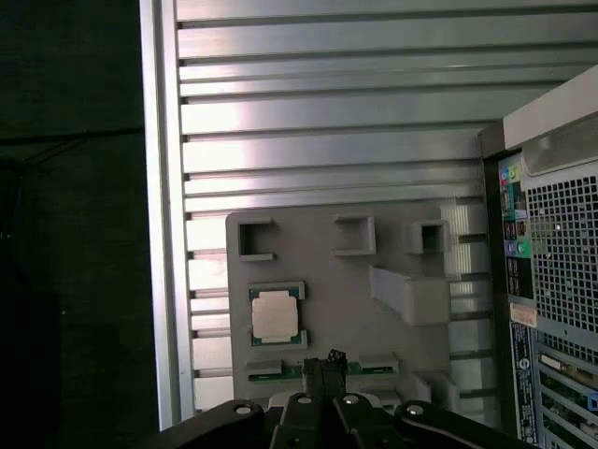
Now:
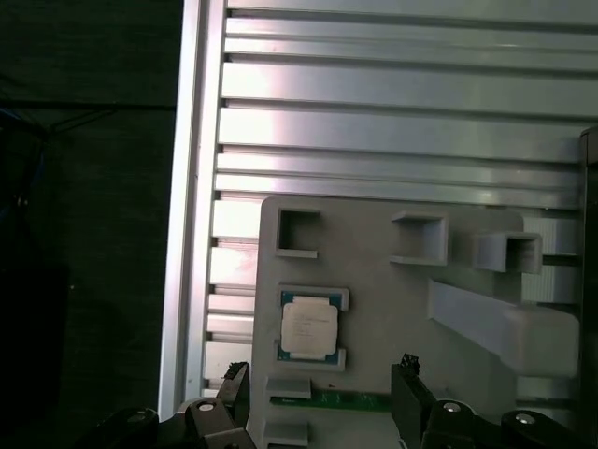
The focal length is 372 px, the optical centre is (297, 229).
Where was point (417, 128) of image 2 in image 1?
[347, 143]
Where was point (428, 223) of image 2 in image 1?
[361, 220]
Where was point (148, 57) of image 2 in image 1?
[112, 84]
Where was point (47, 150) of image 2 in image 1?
[23, 183]
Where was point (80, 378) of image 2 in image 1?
[81, 399]
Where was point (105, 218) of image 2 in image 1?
[88, 242]
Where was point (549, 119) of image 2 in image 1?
[453, 125]
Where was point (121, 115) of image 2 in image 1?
[92, 142]
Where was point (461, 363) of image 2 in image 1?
[402, 331]
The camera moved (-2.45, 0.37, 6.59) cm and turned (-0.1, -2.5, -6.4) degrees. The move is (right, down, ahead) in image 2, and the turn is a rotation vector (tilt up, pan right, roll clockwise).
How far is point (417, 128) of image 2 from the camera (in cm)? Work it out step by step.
Same point in image 1: (347, 143)
Lens distortion: small
With the camera's turn undone = (347, 143) rotated by (0.1, 2.5, 6.4) degrees = (373, 149)
Shift in x = 373 - 417 = -44 px
Pixels from centre = 373 - 297 = 76 px
Depth = (focal length × move right - pixels from centre × move ahead) / shift = (372 × (-2.45) - 76 × 6.59) / (-44) = (-911.4 - 500.84) / (-44) = -1412.24 / (-44) = 32.1 cm
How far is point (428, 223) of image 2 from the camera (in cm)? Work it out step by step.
Same point in image 1: (361, 220)
Lens distortion: small
With the camera's turn undone = (361, 220) rotated by (0.1, 2.5, 6.4) degrees = (378, 227)
Shift in x = 378 - 428 = -50 px
Pixels from centre = 378 - 297 = 81 px
Depth = (focal length × move right - pixels from centre × move ahead) / shift = (372 × (-2.45) - 81 × 6.59) / (-50) = (-911.4 - 533.79) / (-50) = -1445.19 / (-50) = 28.9 cm
